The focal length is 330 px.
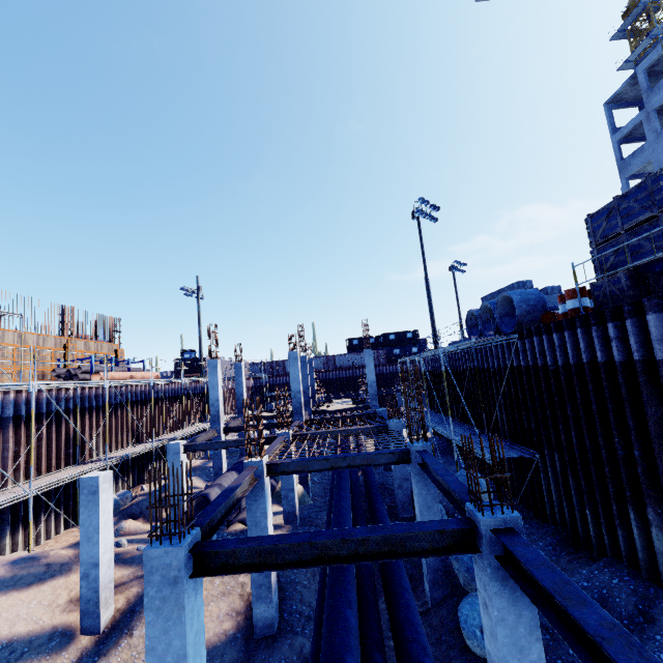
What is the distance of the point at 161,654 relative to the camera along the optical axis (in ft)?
15.6

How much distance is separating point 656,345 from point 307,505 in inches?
615

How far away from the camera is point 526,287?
19.1 meters

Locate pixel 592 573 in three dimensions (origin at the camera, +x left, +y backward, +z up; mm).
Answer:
(-6355, -8086, -5900)

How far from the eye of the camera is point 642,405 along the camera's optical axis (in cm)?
714

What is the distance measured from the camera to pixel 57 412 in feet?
51.5

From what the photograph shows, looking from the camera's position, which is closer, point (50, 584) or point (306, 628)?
point (306, 628)

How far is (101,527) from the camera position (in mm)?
9867

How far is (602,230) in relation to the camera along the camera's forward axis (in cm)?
865

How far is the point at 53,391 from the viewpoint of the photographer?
50.8 ft

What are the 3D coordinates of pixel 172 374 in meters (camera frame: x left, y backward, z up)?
(25.35, -52.84, -6.85)

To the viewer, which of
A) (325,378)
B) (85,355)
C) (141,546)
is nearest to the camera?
(141,546)

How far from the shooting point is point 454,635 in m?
7.87

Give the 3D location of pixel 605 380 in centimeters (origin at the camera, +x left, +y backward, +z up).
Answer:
(-654, -791, -117)

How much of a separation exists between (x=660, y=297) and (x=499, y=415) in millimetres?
8260

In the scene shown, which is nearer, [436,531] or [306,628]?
[436,531]

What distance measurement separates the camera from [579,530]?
9.40 meters

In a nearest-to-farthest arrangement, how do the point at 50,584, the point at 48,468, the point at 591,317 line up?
the point at 591,317 → the point at 50,584 → the point at 48,468

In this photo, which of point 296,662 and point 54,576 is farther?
point 54,576

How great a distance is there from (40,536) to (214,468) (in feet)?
25.5

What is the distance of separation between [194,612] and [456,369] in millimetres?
16182

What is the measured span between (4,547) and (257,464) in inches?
453

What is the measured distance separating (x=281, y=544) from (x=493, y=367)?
11736mm
